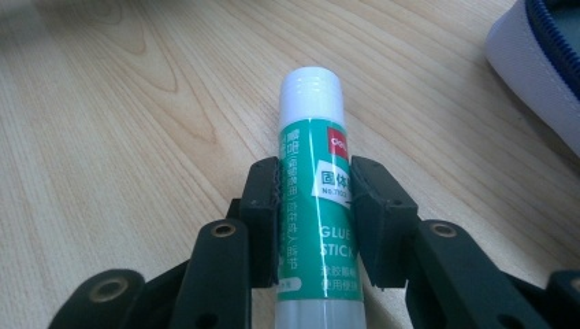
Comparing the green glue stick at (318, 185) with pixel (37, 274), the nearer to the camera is the green glue stick at (318, 185).
